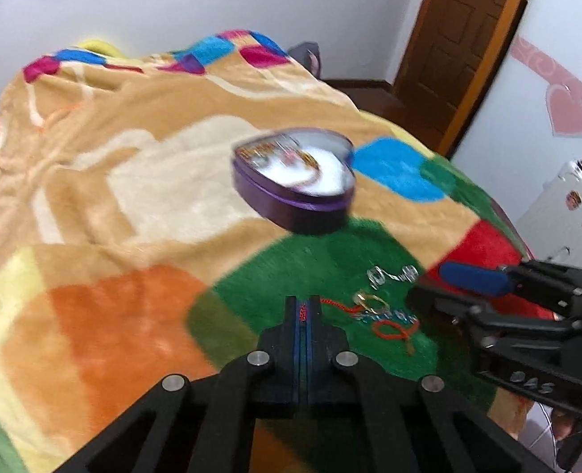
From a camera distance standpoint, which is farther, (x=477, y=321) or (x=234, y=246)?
(x=234, y=246)

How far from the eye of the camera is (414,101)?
1.713 metres

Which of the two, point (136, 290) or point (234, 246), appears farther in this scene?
point (234, 246)

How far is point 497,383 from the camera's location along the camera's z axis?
7.7cm

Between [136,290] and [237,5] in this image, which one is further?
[237,5]

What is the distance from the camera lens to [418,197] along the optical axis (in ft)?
0.737

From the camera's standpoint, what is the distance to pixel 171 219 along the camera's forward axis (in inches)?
7.35

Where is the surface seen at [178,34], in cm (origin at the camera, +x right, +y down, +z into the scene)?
(-56.0, -97.5, 98.0)

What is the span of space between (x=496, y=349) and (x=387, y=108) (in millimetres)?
1968

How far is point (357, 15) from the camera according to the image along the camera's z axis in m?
1.296

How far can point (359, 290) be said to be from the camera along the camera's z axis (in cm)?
16.4

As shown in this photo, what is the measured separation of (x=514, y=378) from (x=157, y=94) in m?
0.374

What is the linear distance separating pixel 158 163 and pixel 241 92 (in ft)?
0.475

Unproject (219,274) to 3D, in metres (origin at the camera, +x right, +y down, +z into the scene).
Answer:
(-0.044, 0.023, 0.163)

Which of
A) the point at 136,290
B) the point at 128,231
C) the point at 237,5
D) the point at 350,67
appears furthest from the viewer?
the point at 350,67

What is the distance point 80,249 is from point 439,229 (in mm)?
258

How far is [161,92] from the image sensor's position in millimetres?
259

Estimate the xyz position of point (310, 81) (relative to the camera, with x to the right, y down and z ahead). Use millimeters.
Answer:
(42, -363, 569)

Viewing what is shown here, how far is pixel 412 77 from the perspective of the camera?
164.1 cm

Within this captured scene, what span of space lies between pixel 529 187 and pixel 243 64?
1.096m

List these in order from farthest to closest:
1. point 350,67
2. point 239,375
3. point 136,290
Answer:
point 350,67 → point 136,290 → point 239,375

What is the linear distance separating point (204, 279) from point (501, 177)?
3.934 feet

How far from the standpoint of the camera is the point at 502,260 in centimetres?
18.5
